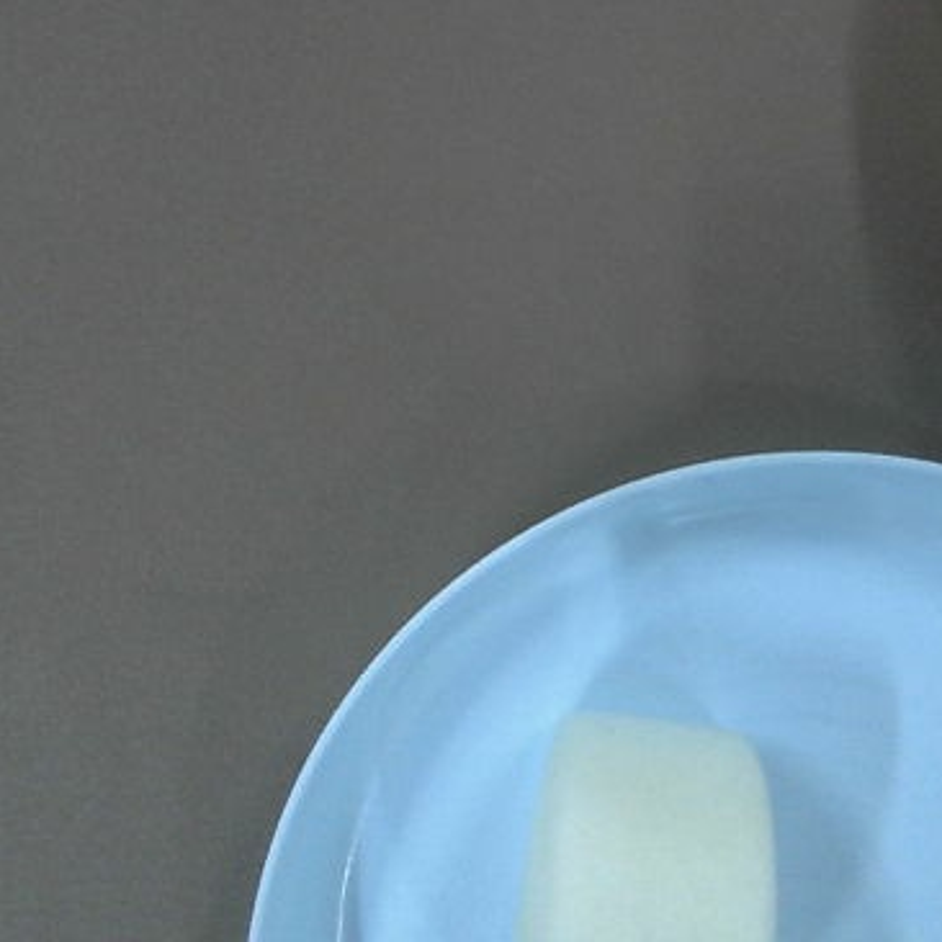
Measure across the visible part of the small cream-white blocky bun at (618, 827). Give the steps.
True size ≈ 3.5 cm
Opposite edges: (536, 827), (770, 827)
Size in the image = 770 − 536 = 234 px
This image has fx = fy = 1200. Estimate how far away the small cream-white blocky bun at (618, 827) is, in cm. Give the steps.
Distance from the camera = focal length × true size / size in the image = 1200 × 3.5 / 234 = 17.9 cm
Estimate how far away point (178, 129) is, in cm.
21.0
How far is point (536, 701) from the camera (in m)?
0.21
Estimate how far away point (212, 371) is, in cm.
21.1
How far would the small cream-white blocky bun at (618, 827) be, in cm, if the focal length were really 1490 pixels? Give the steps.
Distance from the camera = focal length × true size / size in the image = 1490 × 3.5 / 234 = 22.3 cm
